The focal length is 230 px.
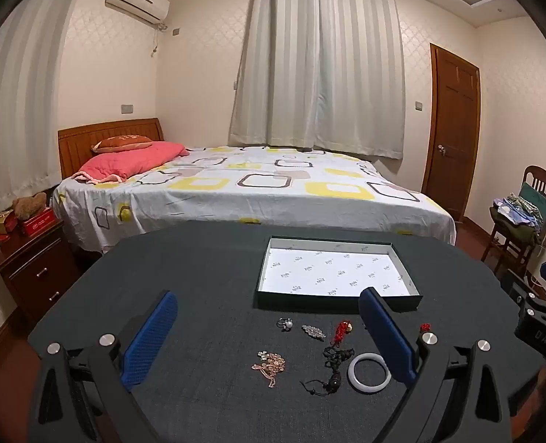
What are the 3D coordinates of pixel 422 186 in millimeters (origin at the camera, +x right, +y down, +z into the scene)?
(1628, -398, 2030)

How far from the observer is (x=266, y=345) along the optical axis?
30.9 cm

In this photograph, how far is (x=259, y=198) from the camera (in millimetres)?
770

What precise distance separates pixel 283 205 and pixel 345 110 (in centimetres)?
152.1

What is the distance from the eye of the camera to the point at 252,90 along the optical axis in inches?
70.95

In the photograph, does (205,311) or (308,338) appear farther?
(205,311)

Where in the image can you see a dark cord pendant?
(335,383)

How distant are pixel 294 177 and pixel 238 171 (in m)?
0.307

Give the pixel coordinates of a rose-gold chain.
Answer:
[270,364]

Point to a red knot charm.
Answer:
(341, 329)

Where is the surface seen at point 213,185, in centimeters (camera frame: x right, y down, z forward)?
(-24.0, -14.7, 88.1)

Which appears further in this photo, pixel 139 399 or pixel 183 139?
pixel 183 139

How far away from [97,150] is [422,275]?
6.023 feet

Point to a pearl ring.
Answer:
[285,324]

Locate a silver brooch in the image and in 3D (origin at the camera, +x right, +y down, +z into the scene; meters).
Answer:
[314,331], at (0.067, 0.177, 0.327)

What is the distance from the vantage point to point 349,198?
2.417 ft

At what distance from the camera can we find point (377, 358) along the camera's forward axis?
26.9 centimetres

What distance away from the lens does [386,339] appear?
0.248 ft

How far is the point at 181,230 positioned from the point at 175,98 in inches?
76.96

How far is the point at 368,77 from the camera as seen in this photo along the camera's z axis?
1.617m

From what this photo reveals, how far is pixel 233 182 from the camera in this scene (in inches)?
36.08

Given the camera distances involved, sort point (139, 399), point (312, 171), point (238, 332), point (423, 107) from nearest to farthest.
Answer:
point (139, 399), point (238, 332), point (312, 171), point (423, 107)

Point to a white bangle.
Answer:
[369, 373]
